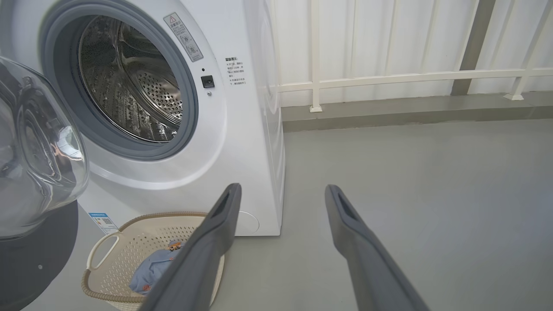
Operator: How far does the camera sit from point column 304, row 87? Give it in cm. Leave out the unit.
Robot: 110.6
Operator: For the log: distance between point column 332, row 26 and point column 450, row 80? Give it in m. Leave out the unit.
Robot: 0.720
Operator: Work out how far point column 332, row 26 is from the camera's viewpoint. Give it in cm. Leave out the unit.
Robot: 101.8
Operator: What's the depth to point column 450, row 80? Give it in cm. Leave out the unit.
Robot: 113.7
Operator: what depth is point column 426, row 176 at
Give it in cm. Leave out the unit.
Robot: 74.1
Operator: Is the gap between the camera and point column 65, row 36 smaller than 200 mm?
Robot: no
